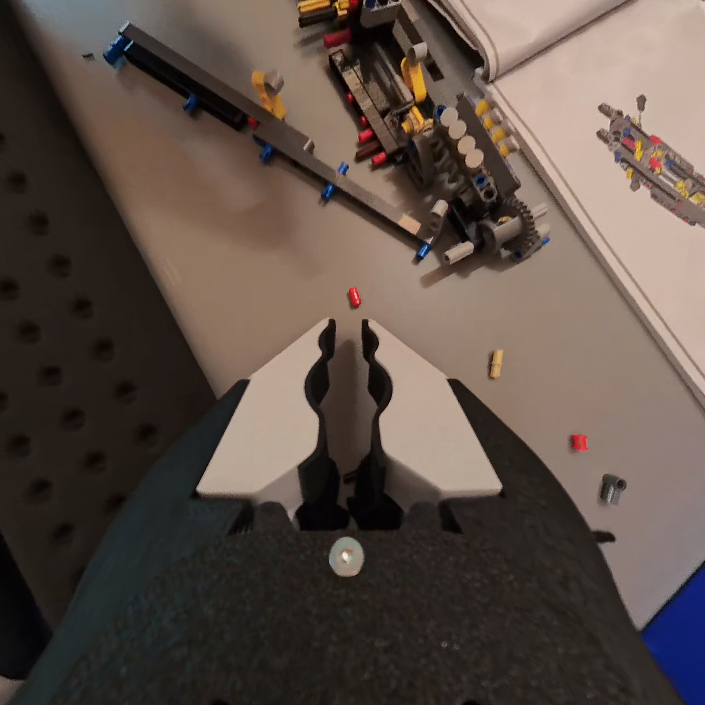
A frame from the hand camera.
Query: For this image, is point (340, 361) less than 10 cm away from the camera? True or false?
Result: false
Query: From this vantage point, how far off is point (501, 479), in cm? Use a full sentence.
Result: The depth of point (501, 479) is 6.5 cm.
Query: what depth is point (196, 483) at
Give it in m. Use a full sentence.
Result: In this image, the depth of point (196, 483) is roughly 0.065 m.
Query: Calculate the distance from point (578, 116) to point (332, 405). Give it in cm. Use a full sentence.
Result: A straight line from point (578, 116) to point (332, 405) would be 24.1 cm long.
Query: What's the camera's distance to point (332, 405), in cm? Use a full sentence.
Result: The camera sees point (332, 405) at a depth of 16.3 cm.
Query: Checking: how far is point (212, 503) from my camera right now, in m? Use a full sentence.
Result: Seen from the camera, point (212, 503) lies at a depth of 0.061 m.
